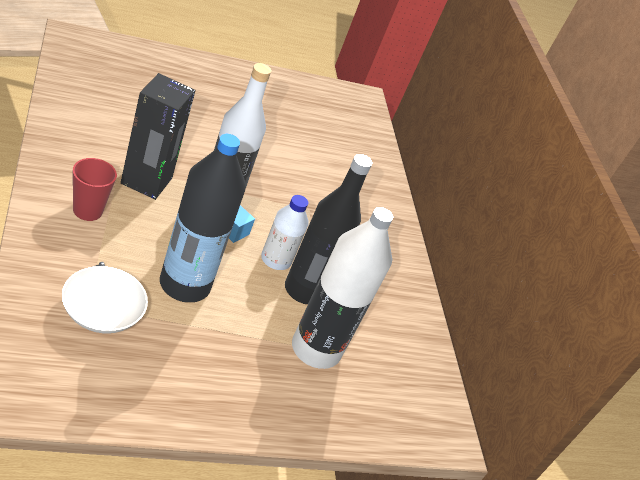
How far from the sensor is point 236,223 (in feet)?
5.020

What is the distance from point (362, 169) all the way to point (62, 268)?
1.664 ft

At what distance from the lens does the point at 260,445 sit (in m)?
1.272

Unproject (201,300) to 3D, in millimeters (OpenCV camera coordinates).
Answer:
(-196, 100, 1434)

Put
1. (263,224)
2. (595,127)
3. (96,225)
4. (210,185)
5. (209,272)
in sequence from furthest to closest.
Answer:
(595,127) > (263,224) > (96,225) > (209,272) > (210,185)

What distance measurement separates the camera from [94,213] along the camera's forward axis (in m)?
1.470

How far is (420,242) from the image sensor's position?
1722 mm

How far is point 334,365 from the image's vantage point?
142.3cm

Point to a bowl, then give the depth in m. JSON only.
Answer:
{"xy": [104, 299], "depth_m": 1.366}

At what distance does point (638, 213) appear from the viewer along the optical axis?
89.06 inches

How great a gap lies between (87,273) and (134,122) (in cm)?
28.3

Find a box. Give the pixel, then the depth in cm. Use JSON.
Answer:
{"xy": [157, 135], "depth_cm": 147.8}

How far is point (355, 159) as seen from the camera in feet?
4.357

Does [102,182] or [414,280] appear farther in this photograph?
[414,280]

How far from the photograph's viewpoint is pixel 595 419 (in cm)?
263.4

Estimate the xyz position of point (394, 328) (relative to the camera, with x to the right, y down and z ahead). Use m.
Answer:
(0.132, 0.157, 1.529)

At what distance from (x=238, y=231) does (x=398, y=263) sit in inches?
12.76

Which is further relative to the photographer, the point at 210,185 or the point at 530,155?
the point at 530,155

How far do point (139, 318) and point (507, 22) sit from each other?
0.900 metres
